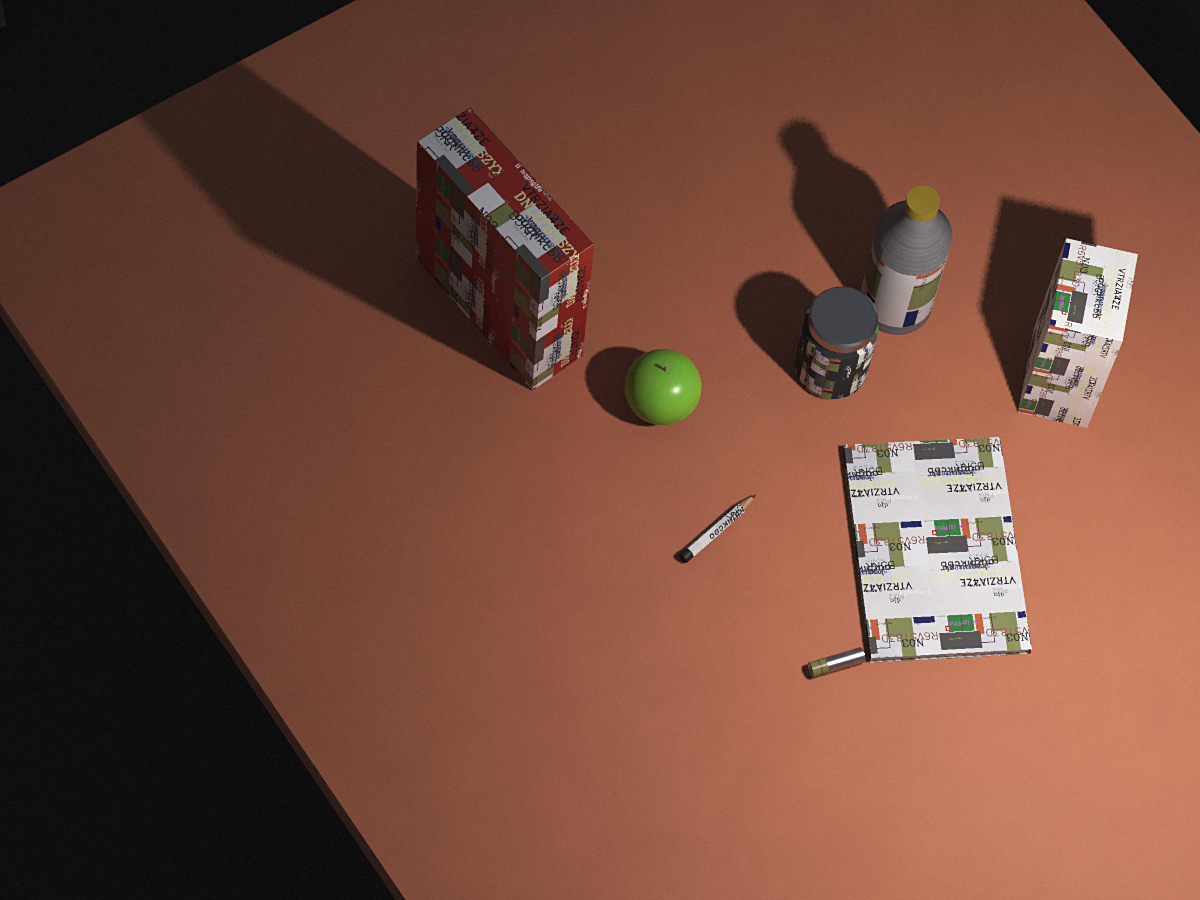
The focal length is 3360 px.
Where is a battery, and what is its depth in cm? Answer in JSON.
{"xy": [836, 662], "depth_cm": 297.9}
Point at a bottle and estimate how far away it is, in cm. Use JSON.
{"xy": [907, 261], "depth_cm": 302.7}
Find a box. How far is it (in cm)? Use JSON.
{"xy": [1078, 332], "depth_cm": 296.4}
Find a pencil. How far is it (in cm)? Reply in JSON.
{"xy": [715, 530], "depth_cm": 303.5}
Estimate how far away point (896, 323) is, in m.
3.127
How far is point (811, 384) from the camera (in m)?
3.095
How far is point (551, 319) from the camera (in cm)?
299.8
